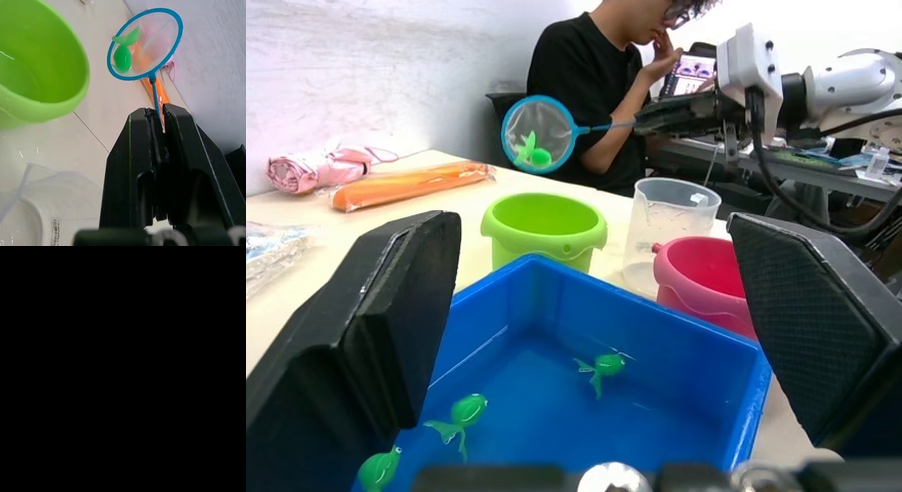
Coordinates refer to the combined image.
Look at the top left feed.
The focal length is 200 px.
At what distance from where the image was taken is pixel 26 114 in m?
0.15

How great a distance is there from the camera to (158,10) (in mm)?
175

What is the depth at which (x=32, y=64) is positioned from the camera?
226 mm

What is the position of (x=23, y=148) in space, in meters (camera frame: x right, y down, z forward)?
(-0.107, 0.028, 0.224)

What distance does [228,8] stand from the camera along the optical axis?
510 mm

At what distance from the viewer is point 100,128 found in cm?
33.7

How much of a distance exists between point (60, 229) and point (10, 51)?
192 mm

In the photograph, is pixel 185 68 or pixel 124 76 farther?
pixel 185 68

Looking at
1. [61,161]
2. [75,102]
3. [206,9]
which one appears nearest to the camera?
[75,102]

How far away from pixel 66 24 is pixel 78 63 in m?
0.04

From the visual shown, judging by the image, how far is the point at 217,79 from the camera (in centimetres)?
63.2

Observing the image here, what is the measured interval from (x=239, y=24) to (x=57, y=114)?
1.904ft

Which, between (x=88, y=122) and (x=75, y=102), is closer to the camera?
(x=75, y=102)

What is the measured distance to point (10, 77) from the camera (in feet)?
0.70

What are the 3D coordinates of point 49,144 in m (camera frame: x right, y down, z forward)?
(-0.089, 0.026, 0.249)

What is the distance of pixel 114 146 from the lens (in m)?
0.07

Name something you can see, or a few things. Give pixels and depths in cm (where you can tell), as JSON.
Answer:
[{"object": "lime green round plastic bucket", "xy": [25, 76], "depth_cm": 22.6}, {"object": "small round blue-rimmed net", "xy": [144, 45]}]

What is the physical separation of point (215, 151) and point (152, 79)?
0.12 m
